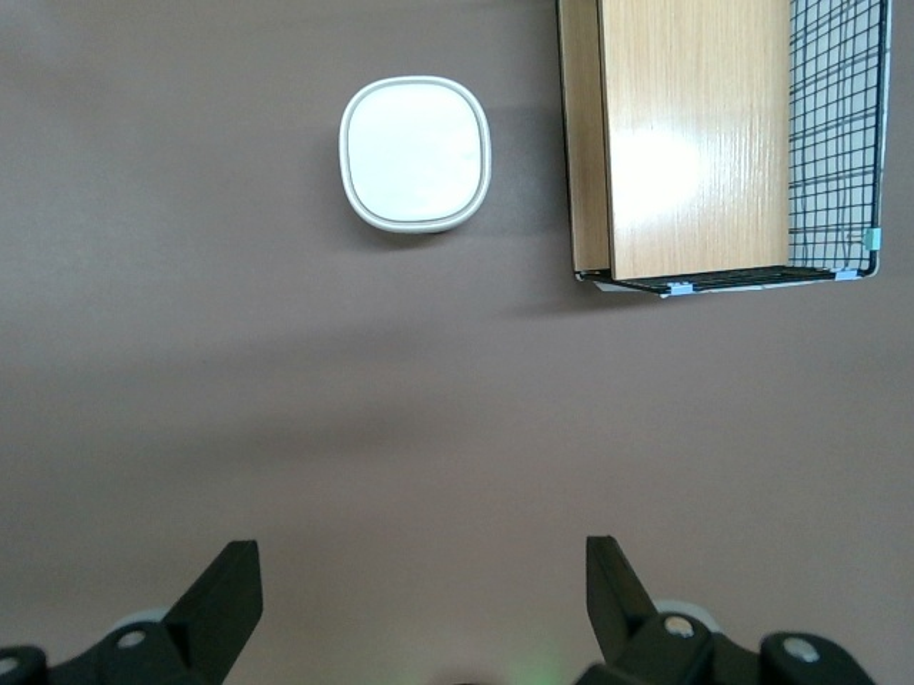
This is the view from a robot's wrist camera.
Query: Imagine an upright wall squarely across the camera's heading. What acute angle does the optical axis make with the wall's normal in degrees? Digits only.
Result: 81
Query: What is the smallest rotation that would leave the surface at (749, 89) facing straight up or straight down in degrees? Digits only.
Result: 0
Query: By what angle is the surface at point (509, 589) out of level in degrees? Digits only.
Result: 0
